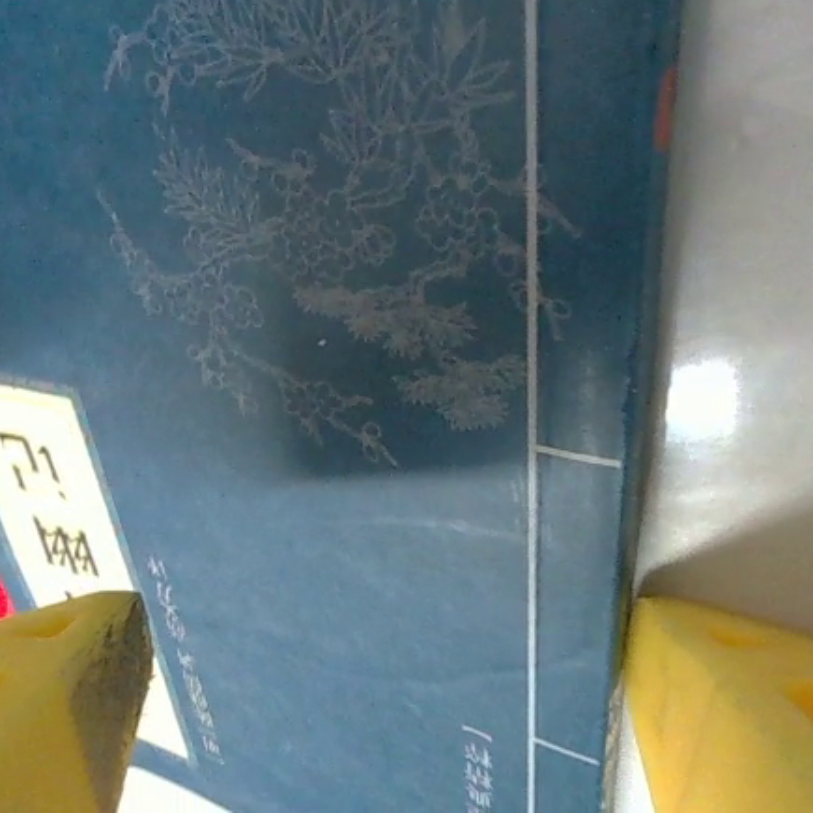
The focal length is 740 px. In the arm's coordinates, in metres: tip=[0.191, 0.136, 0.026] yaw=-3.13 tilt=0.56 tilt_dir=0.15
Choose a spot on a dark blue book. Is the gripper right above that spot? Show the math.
Dark blue book: pixel (255, 219)
Going straight down, the gripper lands at: (411, 597)
Gap right in the image ≈ -0.021 m
Gap up in the image ≈ 0.048 m
Image right, in the arm's axes = (cos(yaw), sin(yaw)) = (cos(-3.13), sin(-3.13)) = (-1.000, -0.012)
Image up, in the arm's axes = (-sin(yaw), cos(yaw)) = (0.012, -1.000)
Move = gap right × image right + gap up × image up = -0.021 × (-1.000, -0.012) + 0.048 × (0.012, -1.000) = (0.022, -0.048) m
Goal = tip + move = (0.191, 0.136) + (0.022, -0.048) = (0.213, 0.088) m
Length of the move = √(0.022² + (-0.048)²) = 0.053 m
Lined up (within 0.02 m)? 0.053 ≥ 0.02, so no
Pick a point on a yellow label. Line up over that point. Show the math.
Yellow label: pixel (27, 438)
Going straight down, the gripper lands at: (411, 597)
Gap right in the image ≈ -0.074 m
Gap up in the image ≈ 0.001 m
Image right, in the arm's axes = (cos(yaw), sin(yaw)) = (cos(-3.13), sin(-3.13)) = (-1.000, -0.012)
Image up, in the arm's axes = (-sin(yaw), cos(yaw)) = (0.012, -1.000)
Move = gap right × image right + gap up × image up = -0.074 × (-1.000, -0.012) + 0.001 × (0.012, -1.000) = (0.074, 0.000) m
Goal = tip + move = (0.191, 0.136) + (0.074, 0.000) = (0.265, 0.136) m
Length of the move = √(0.074² + 0.000²) = 0.074 m
Lined up to begin with (within 0.02 m)? 0.074 ≥ 0.02, so no
